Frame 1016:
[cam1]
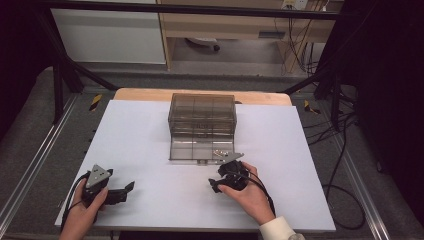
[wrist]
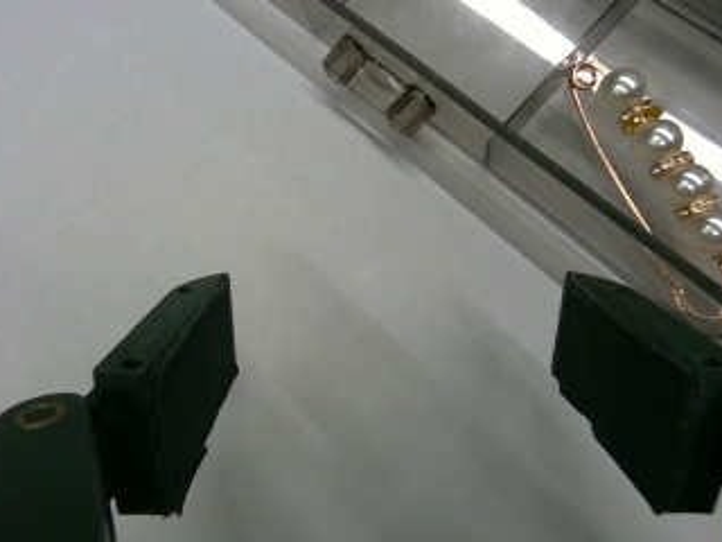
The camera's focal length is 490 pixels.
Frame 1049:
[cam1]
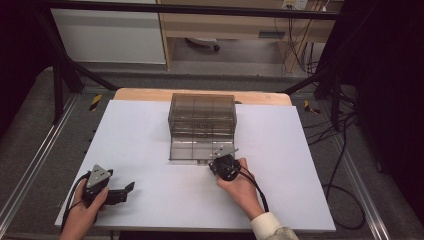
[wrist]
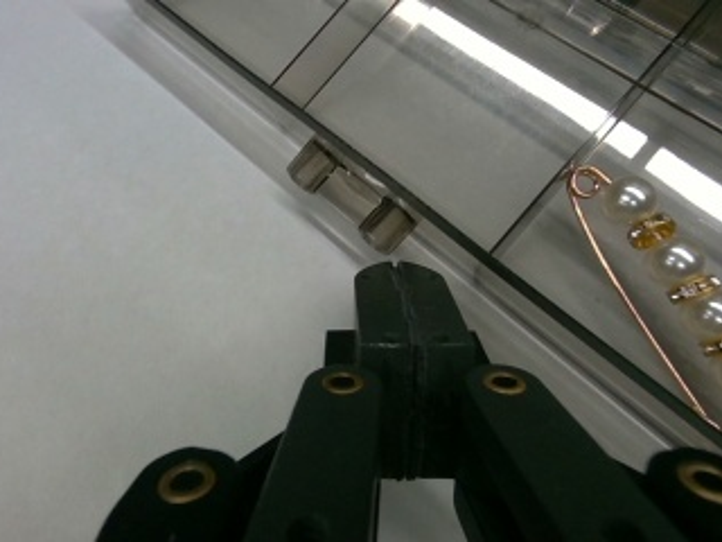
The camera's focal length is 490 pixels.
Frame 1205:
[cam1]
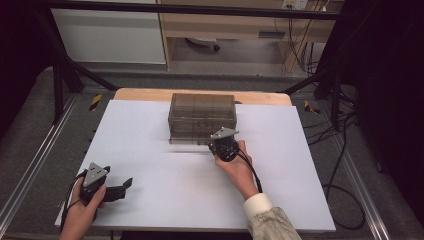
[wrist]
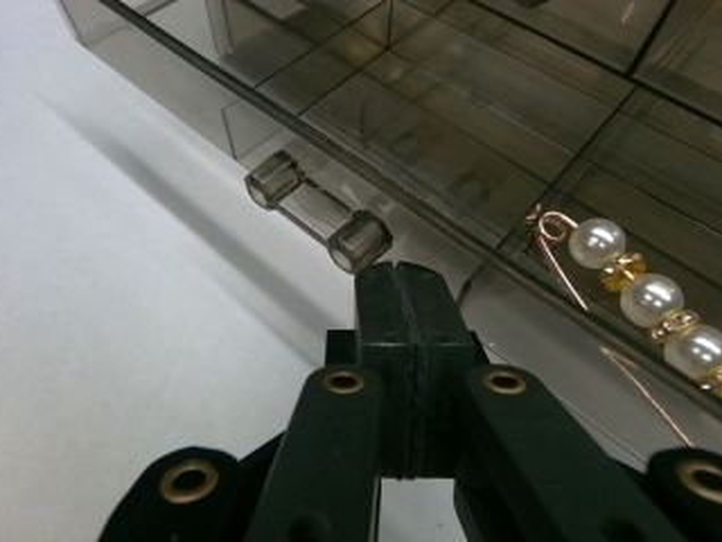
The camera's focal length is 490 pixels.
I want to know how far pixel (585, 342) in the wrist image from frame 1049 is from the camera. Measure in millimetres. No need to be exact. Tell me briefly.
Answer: 119 mm.
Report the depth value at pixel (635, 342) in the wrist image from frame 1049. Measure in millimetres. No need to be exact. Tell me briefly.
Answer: It's roughly 119 mm from the lens.
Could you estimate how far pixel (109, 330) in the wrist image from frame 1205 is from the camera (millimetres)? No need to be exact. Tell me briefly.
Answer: Maybe 144 mm.
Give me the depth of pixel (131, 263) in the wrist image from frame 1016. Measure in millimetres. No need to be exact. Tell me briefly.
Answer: It's 130 mm away.
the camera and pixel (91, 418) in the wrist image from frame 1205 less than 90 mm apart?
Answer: No
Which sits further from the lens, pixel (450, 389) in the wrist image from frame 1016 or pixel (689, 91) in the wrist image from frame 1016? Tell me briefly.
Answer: Pixel (689, 91) in the wrist image from frame 1016, it's more distant.
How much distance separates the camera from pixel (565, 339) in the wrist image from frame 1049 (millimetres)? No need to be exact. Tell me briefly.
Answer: It's roughly 119 mm from the lens.
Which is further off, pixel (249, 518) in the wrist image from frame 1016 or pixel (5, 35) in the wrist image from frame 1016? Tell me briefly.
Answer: That would be pixel (5, 35) in the wrist image from frame 1016.
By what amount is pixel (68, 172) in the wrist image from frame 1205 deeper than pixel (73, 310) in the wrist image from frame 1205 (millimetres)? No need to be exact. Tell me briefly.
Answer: Depth difference is 29 mm.
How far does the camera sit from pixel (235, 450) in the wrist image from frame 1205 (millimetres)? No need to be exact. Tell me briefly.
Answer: I'd say 128 mm.
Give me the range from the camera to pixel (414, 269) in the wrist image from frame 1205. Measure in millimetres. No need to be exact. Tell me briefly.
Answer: 102 mm.
